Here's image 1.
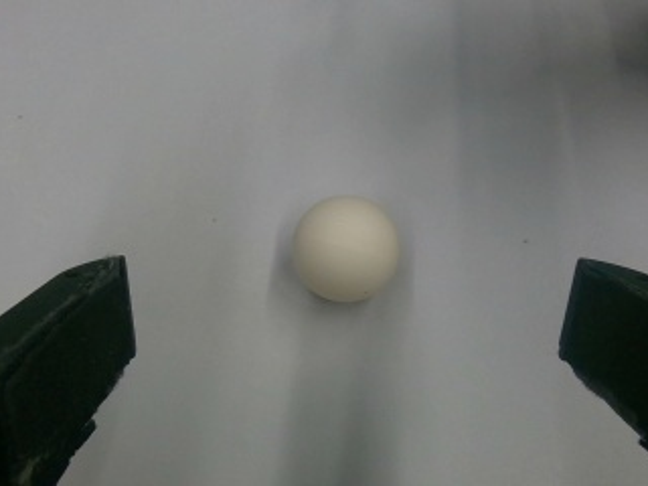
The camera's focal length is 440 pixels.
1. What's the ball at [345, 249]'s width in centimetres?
3.9
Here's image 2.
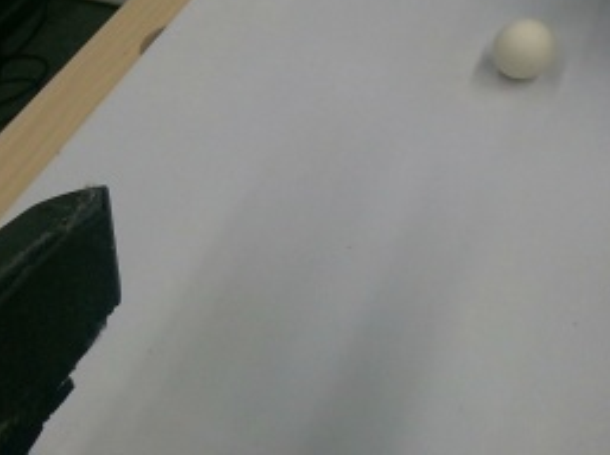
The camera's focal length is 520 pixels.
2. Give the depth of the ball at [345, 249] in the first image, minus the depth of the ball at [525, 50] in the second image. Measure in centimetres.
-18.3
